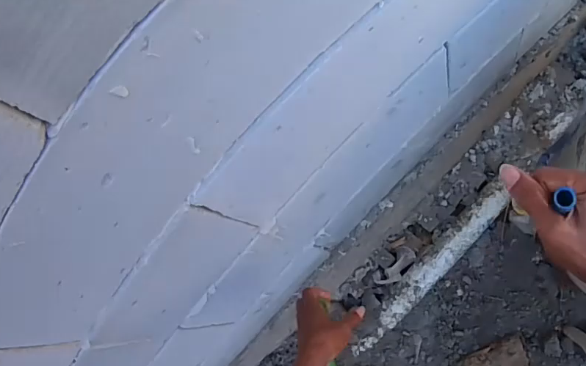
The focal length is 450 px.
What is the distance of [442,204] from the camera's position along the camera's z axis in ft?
3.998

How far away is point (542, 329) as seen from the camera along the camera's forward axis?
1091 mm

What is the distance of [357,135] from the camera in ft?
2.201

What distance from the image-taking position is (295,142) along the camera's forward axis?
1.796 feet

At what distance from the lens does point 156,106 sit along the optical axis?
1.175 feet

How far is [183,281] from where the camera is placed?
1.985 feet

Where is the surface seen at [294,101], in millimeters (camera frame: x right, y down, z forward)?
(-1, -87, 487)

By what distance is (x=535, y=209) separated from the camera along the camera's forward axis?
0.312 meters

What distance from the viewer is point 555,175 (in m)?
0.314

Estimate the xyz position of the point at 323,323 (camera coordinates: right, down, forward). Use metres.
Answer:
(0.033, 0.183, 0.578)

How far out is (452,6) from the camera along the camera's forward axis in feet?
1.810
